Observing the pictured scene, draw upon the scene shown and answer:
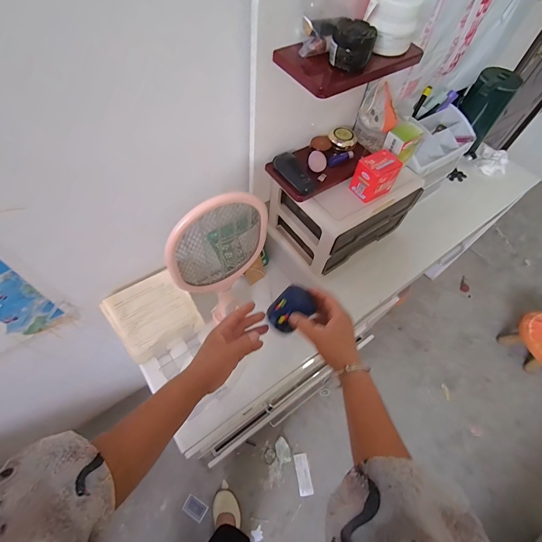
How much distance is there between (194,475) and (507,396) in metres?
1.42

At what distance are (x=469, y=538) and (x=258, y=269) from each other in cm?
75.5

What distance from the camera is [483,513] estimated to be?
3.558 feet

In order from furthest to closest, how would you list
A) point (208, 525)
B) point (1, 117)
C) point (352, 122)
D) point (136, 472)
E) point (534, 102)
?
point (534, 102) > point (208, 525) > point (352, 122) > point (1, 117) > point (136, 472)

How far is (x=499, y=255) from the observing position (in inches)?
69.83

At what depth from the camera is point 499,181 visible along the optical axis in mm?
1068

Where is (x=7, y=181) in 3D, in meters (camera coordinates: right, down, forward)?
(-0.414, -0.140, 0.472)

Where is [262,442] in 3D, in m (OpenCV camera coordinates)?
(-0.035, 0.705, 1.237)

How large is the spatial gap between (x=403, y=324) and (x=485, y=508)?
0.76 metres

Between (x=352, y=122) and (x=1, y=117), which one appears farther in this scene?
(x=352, y=122)

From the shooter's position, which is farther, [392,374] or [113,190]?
[392,374]

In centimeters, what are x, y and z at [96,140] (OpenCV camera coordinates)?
(-31.5, -23.6, 54.4)

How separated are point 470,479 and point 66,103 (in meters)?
1.69

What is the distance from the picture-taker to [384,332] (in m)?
1.51

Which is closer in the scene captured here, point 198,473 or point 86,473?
point 86,473

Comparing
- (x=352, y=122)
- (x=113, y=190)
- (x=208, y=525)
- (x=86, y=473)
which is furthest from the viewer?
(x=208, y=525)

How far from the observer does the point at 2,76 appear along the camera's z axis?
39.9 centimetres

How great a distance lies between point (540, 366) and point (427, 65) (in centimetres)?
142.0

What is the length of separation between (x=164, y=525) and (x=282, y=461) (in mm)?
479

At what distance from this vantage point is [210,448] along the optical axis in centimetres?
102.0

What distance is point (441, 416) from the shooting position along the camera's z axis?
1.29 metres

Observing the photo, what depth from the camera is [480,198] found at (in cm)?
104.4

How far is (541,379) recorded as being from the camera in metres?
1.38
